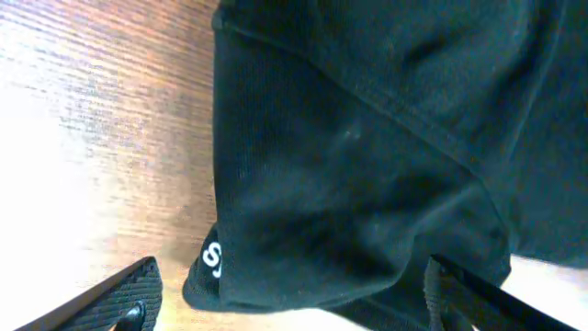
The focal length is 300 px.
- How far is the surface at (431,163) from the surface at (489,92)?
1. 0.5 inches 2. 1.5 inches 3. 0.3 inches 4. 0.9 inches
- 2
- I want to know how far the surface at (50,278) is from the camera.
1. 17.6 inches 2. 5.3 inches 3. 11.8 inches 4. 7.9 inches
- 2
- Is the surface at (517,105) further back in the scene than the surface at (458,41)?
1. No 2. Yes
- 2
- What's the distance from my viewpoint to the surface at (489,92)?
1. 5.0 inches 2. 2.3 inches 3. 10.8 inches 4. 23.2 inches
- 1
